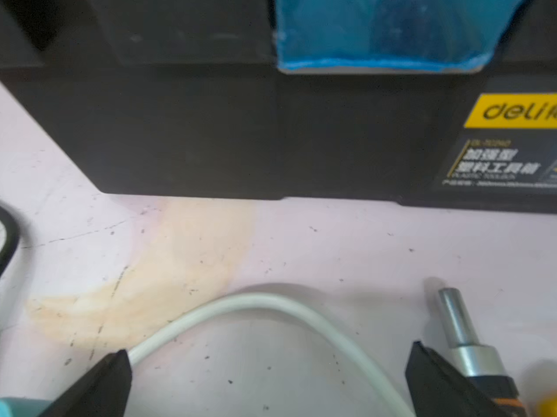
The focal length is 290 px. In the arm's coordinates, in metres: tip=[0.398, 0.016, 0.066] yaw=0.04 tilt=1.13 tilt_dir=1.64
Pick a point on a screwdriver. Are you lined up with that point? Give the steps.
Screwdriver: pixel (476, 358)
Where the gripper would land if lowered vertically: (273, 391)
Error right in the image ≈ 0.081 m
Error up in the image ≈ 0.009 m
Image right, in the arm's axes = (cos(yaw), sin(yaw)) = (cos(0.04), sin(0.04)) = (0.999, 0.040)
Image up, in the arm's axes = (-sin(yaw), cos(yaw)) = (-0.040, 0.999)
Move = error right × image right + error up × image up = 0.081 × (0.999, 0.040) + 0.009 × (-0.040, 0.999) = (0.081, 0.012) m
Target = tip + move = (0.398, 0.016) + (0.081, 0.012) = (0.479, 0.028) m
Distance to move = √(0.081² + 0.012²) = 0.082 m
Lined up (within 0.02 m)? 0.082 ≥ 0.02, so no
